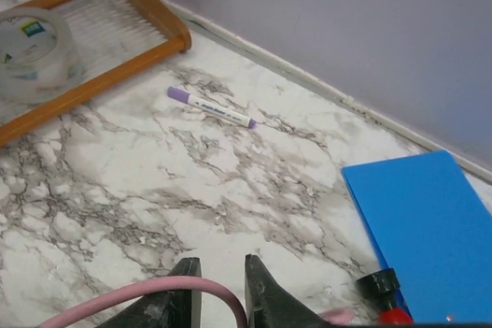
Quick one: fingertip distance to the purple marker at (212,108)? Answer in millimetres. 364 millimetres
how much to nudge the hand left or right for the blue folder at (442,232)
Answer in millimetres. right 247 millimetres
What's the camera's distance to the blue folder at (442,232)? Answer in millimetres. 428 millimetres
